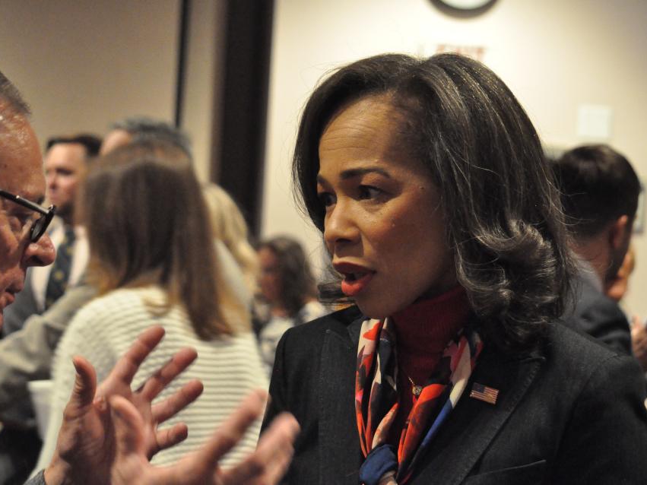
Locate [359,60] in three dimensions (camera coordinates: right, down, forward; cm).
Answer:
(7, -34, 157)

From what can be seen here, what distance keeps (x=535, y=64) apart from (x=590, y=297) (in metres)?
2.58

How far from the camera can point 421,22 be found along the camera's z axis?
4532 mm

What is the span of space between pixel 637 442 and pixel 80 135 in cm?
312

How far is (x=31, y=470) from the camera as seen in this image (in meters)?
2.70

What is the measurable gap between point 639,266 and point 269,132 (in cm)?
219

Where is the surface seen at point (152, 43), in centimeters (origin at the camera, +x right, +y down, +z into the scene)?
(-95, -110, 465)

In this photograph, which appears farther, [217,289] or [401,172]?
[217,289]

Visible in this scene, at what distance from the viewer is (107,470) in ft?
4.39

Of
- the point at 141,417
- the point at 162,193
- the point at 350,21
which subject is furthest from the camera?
the point at 350,21

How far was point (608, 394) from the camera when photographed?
4.39 feet

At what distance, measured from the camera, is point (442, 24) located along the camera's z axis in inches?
180

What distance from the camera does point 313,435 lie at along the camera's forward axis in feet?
4.90

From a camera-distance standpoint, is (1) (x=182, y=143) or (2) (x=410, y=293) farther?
(1) (x=182, y=143)

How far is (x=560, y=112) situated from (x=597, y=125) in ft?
0.81

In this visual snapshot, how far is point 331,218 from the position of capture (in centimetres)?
143

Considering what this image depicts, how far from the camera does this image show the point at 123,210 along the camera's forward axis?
2431mm

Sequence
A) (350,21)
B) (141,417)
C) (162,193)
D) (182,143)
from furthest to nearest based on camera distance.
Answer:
(350,21) > (182,143) > (162,193) > (141,417)

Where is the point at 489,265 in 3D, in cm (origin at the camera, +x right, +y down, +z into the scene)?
(29, 4, 146)

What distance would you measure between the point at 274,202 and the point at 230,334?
2573 mm

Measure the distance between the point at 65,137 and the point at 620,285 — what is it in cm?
247

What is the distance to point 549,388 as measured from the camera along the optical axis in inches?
54.1

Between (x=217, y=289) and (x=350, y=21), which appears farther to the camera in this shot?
(x=350, y=21)
